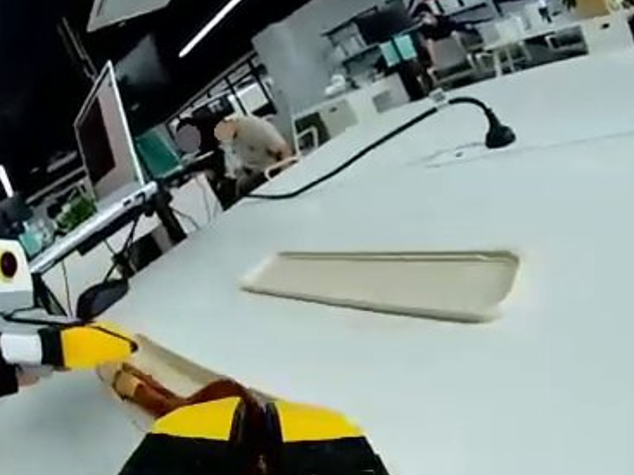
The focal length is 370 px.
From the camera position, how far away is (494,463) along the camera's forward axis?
3.87 inches

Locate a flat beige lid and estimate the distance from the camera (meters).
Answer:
(389,284), 0.235 meters

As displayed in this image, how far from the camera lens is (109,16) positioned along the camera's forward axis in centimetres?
253.9

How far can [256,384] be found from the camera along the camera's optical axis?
0.197 metres

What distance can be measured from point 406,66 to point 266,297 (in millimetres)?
4025

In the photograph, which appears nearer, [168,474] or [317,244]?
[168,474]

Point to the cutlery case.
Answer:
(164, 379)

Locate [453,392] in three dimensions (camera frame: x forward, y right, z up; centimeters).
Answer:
(13.7, 6.0, -6.4)

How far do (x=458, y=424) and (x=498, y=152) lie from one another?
315 millimetres

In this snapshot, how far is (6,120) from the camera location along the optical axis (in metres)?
3.029

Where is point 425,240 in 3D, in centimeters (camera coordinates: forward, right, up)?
(26.4, 8.1, -0.3)

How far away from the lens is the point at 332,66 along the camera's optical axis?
4.960 metres

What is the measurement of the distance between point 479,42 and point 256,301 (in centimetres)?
468.8

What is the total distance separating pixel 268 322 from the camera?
256 millimetres

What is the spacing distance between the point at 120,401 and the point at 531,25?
10.065 ft

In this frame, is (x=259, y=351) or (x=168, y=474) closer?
(x=168, y=474)

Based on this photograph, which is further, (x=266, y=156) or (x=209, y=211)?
(x=266, y=156)

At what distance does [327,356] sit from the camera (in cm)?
19.6

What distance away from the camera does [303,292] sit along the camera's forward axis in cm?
27.6
